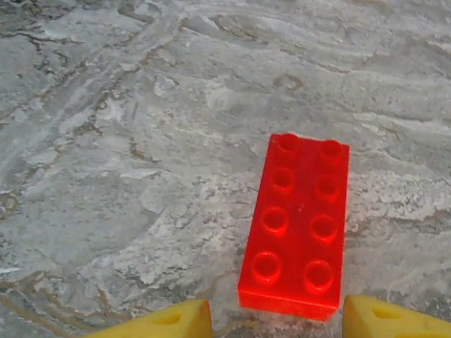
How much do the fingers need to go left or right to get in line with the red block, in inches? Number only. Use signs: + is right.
0.3

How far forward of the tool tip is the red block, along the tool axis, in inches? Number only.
1.4

